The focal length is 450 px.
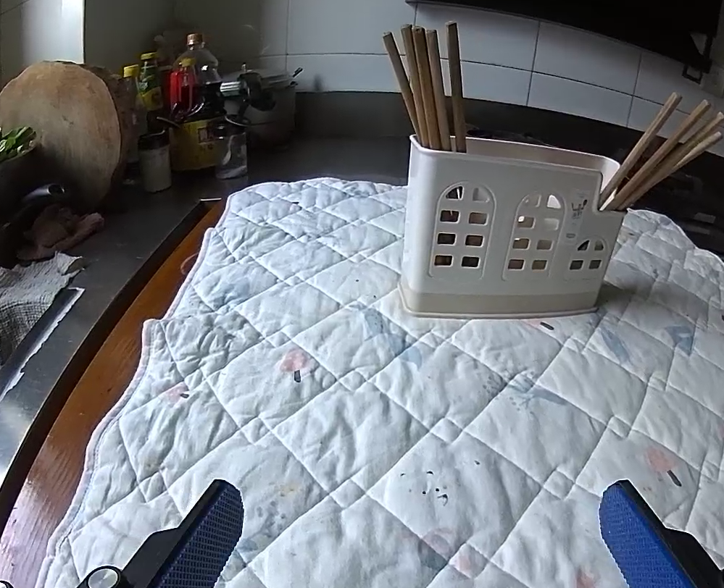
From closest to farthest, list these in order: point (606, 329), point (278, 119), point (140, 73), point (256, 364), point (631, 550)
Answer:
point (631, 550) < point (256, 364) < point (606, 329) < point (140, 73) < point (278, 119)

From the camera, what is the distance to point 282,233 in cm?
52.4

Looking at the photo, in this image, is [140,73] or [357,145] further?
[357,145]

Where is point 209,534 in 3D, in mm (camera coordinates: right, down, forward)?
(-37, 53, 88)

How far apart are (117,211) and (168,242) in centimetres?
20.2

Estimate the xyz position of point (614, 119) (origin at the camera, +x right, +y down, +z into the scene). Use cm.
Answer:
(71.6, -55.0, 110.3)

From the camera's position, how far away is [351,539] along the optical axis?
20.4cm

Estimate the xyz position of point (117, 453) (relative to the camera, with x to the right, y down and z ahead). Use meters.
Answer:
(-0.163, 0.095, 0.246)

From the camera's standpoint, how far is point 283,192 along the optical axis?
2.157 feet

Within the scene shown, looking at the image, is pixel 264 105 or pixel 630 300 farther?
pixel 264 105

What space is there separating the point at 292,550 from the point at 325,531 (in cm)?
2.1

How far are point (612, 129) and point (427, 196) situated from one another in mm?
1103

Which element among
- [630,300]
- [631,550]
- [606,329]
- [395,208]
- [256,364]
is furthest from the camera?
[395,208]

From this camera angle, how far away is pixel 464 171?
31.2 centimetres

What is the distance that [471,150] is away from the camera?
14.15 inches

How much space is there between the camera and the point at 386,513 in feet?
0.715

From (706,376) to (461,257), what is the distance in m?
0.250

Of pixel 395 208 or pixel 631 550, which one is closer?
pixel 631 550

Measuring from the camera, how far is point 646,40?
0.904 meters

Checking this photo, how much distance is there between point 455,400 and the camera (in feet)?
0.952

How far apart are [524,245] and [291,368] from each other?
20.7cm

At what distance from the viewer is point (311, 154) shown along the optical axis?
954 millimetres

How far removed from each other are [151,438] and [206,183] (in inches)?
24.73
